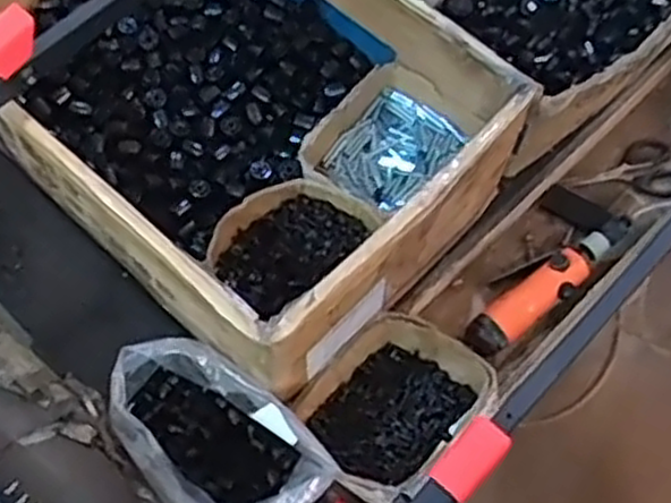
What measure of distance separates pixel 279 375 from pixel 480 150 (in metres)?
0.259

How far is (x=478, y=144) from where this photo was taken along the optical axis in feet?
2.442

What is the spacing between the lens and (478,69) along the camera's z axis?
78.7 centimetres

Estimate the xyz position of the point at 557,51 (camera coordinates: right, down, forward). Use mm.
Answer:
(243, -219, 952)

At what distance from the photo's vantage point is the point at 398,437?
2.545 feet

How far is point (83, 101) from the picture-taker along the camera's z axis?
90.9cm

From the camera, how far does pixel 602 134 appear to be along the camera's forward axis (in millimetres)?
980

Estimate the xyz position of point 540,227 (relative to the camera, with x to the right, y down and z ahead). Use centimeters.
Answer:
(22.0, -2.6, 93.4)

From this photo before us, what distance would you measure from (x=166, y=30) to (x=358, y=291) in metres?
0.410

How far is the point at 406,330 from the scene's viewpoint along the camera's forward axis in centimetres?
80.5

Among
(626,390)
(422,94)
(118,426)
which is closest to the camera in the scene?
(118,426)

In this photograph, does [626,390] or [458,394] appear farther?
[626,390]

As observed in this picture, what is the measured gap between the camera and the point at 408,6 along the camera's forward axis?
802 millimetres

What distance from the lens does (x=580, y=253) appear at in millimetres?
870

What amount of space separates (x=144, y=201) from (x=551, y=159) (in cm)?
41.8

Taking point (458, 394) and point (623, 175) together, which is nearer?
point (458, 394)

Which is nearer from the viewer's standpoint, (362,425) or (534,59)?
(362,425)

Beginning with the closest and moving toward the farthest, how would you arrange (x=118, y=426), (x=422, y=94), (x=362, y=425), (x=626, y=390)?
(x=118, y=426) → (x=362, y=425) → (x=422, y=94) → (x=626, y=390)

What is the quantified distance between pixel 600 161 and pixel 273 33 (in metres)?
0.396

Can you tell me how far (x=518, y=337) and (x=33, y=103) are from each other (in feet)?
1.802

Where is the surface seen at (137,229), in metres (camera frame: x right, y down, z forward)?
(-0.159, -0.018, 0.683)

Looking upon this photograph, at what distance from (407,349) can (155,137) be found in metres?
0.338

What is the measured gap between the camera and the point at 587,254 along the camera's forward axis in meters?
0.873
